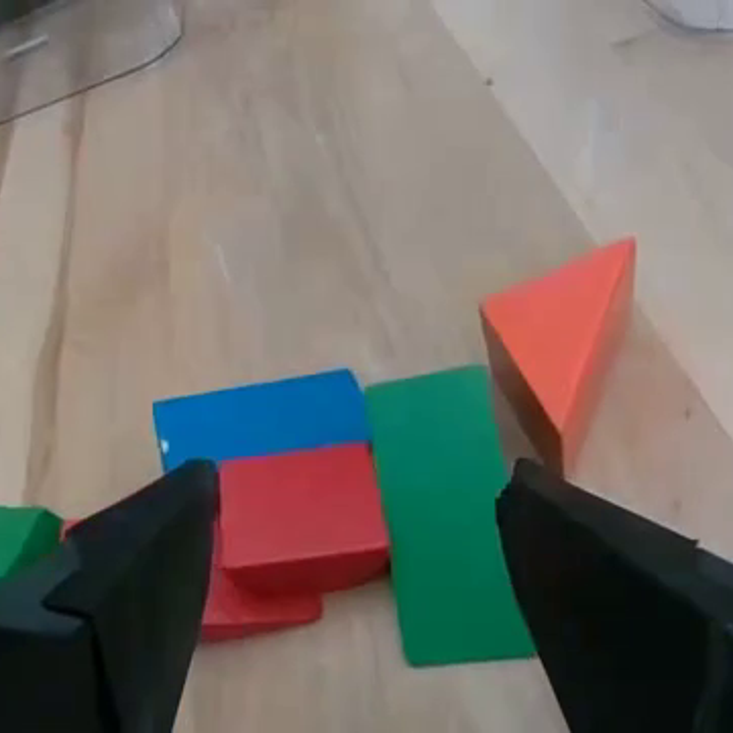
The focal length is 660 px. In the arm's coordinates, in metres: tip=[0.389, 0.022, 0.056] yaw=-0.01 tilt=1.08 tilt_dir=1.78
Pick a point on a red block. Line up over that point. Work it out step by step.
Red block: at (296, 512)
Spot straight below the gripper: (435, 593)
Error right in the picture ≈ -0.027 m
Error up in the picture ≈ 0.018 m
Picture right, in the arm's axes = (cos(yaw), sin(yaw)) = (cos(-0.01), sin(-0.01)) = (1.000, -0.010)
Picture up, in the arm's axes = (-sin(yaw), cos(yaw)) = (0.010, 1.000)
Move = error right * picture right + error up * picture up = -0.027 * (1.000, -0.010) + 0.018 * (0.010, 1.000) = (-0.027, 0.018) m
Target = tip + move = (0.389, 0.022) + (-0.027, 0.018) = (0.362, 0.040) m
Length of the move = sqrt((-0.027)^2 + 0.018^2) = 0.032 m
Already lined up (within 0.02 m)? 0.032 >= 0.02, so no
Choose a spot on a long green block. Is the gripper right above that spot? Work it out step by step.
Long green block: at (446, 512)
Spot straight below the gripper: (435, 593)
Error right in the picture ≈ 0.006 m
Error up in the picture ≈ 0.016 m
Picture right, in the arm's axes = (cos(yaw), sin(yaw)) = (cos(-0.01), sin(-0.01)) = (1.000, -0.010)
Picture up, in the arm's axes = (-sin(yaw), cos(yaw)) = (0.010, 1.000)
Move = error right * picture right + error up * picture up = 0.006 * (1.000, -0.010) + 0.016 * (0.010, 1.000) = (0.006, 0.016) m
Target = tip + move = (0.389, 0.022) + (0.006, 0.016) = (0.395, 0.038) m
Length of the move = sqrt(0.006^2 + 0.016^2) = 0.017 m
Lined up (within 0.02 m)? 0.017 < 0.02, so yes
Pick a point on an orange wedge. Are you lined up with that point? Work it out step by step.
Orange wedge: at (565, 336)
Spot straight below the gripper: (435, 593)
Error right in the picture ≈ 0.041 m
Error up in the picture ≈ 0.047 m
Picture right, in the arm's axes = (cos(yaw), sin(yaw)) = (cos(-0.01), sin(-0.01)) = (1.000, -0.010)
Picture up, in the arm's axes = (-sin(yaw), cos(yaw)) = (0.010, 1.000)
Move = error right * picture right + error up * picture up = 0.041 * (1.000, -0.010) + 0.047 * (0.010, 1.000) = (0.041, 0.047) m
Target = tip + move = (0.389, 0.022) + (0.041, 0.047) = (0.430, 0.069) m
Length of the move = sqrt(0.041^2 + 0.047^2) = 0.062 m
Lined up (within 0.02 m)? 0.062 >= 0.02, so no
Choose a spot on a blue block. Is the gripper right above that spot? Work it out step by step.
Blue block: at (261, 416)
Spot straight below the gripper: (435, 593)
Error right in the picture ≈ -0.041 m
Error up in the picture ≈ 0.052 m
Picture right, in the arm's axes = (cos(yaw), sin(yaw)) = (cos(-0.01), sin(-0.01)) = (1.000, -0.010)
Picture up, in the arm's axes = (-sin(yaw), cos(yaw)) = (0.010, 1.000)
Move = error right * picture right + error up * picture up = -0.041 * (1.000, -0.010) + 0.052 * (0.010, 1.000) = (-0.040, 0.052) m
Target = tip + move = (0.389, 0.022) + (-0.040, 0.052) = (0.349, 0.074) m
Length of the move = sqrt((-0.040)^2 + 0.052^2) = 0.066 m
Lined up (within 0.02 m)? 0.066 >= 0.02, so no
